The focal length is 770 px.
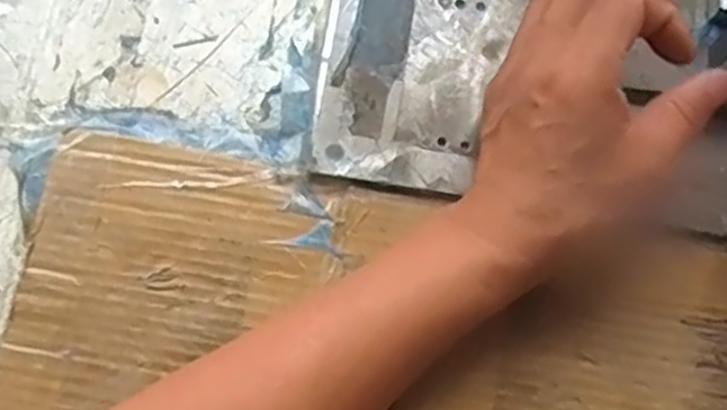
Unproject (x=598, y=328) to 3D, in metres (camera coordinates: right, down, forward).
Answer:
(0.111, 0.058, 0.377)

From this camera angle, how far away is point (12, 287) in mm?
380

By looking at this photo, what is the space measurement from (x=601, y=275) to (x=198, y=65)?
23.7cm

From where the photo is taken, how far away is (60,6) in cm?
42.6

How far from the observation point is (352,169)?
393 millimetres

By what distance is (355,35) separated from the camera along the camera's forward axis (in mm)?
412

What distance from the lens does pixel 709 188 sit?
0.396 meters

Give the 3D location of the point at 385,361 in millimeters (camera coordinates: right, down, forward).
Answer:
(9, 64, 323)

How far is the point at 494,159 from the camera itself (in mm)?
346

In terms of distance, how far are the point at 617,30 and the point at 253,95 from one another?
0.623 feet

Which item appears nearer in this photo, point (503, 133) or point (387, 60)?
point (503, 133)

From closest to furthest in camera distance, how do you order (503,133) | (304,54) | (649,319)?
(503,133), (649,319), (304,54)

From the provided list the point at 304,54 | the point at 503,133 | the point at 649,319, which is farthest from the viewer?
the point at 304,54

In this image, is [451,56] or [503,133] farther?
[451,56]

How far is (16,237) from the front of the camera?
1.271ft

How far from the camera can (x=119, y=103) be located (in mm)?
410

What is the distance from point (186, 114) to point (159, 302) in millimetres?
102

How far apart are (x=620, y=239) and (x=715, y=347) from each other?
66 mm

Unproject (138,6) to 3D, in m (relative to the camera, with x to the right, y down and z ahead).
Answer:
(-0.128, -0.113, 0.428)

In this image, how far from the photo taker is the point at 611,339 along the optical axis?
0.378 meters

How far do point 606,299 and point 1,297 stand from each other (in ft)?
0.974

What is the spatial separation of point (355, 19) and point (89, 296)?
7.86 inches

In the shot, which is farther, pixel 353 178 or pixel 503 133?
pixel 353 178
